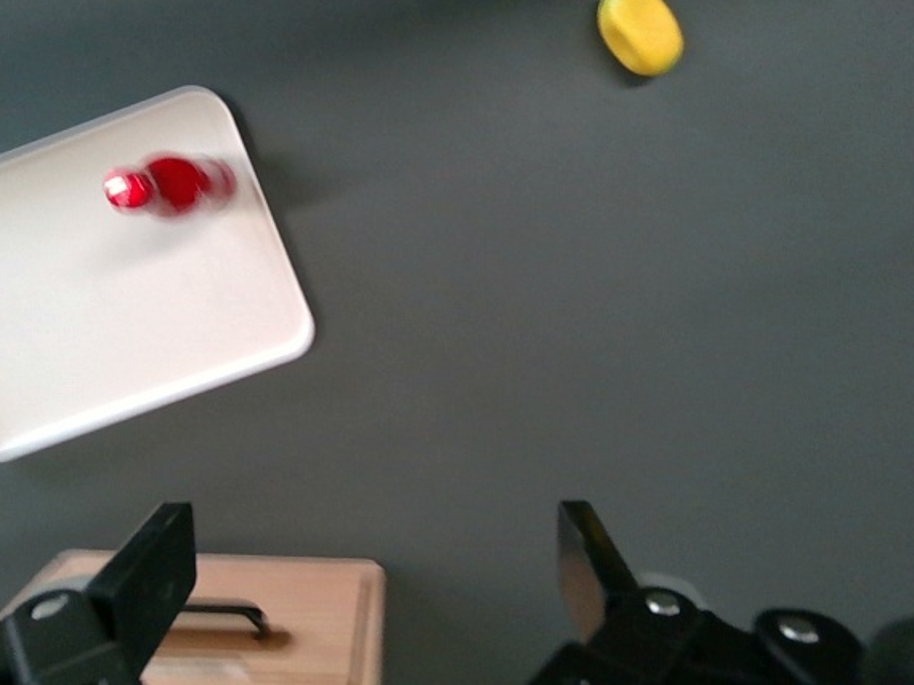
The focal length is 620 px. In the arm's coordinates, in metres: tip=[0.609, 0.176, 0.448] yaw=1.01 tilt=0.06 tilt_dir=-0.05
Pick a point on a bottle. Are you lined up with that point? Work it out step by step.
Bottle: at (173, 185)
Spot straight below the gripper: (385, 271)
Offset right in the image: about -0.152 m
Offset up in the image: about 0.084 m
Image right, in the arm's axes = (cos(yaw), sin(yaw)) = (cos(1.01), sin(1.01)) = (0.532, 0.847)
Image up, in the arm's axes = (-sin(yaw), cos(yaw)) = (-0.847, 0.532)
Move = offset right * image right + offset up * image up = -0.152 * (0.532, 0.847) + 0.084 * (-0.847, 0.532) = (-0.152, -0.084) m
New position = tip + move = (0.609, 0.176) + (-0.152, -0.084) = (0.457, 0.092) m
Distance to move = sqrt((-0.152)^2 + (-0.084)^2) = 0.174 m
Lined up (within 0.02 m)? 0.174 >= 0.02, so no
